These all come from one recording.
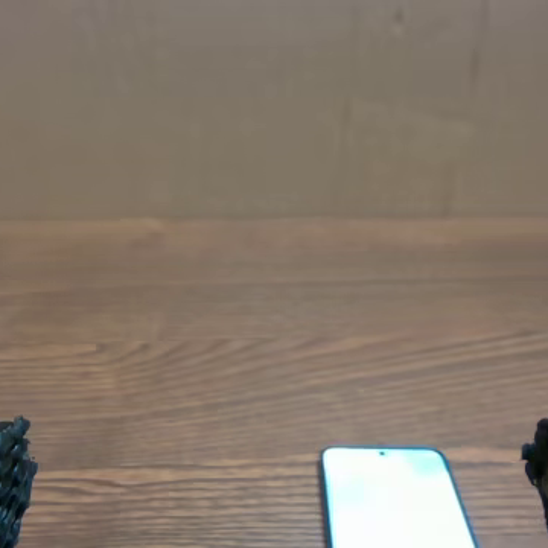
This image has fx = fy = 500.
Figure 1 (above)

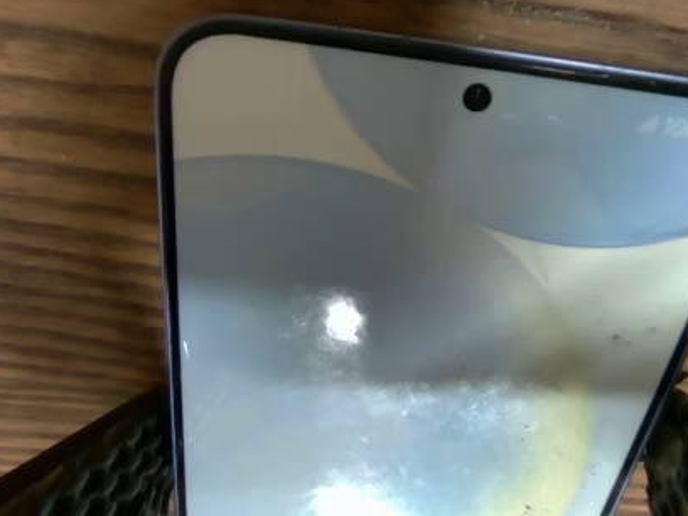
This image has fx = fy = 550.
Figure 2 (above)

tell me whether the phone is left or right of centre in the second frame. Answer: right
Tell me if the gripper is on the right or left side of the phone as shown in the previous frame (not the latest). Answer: left
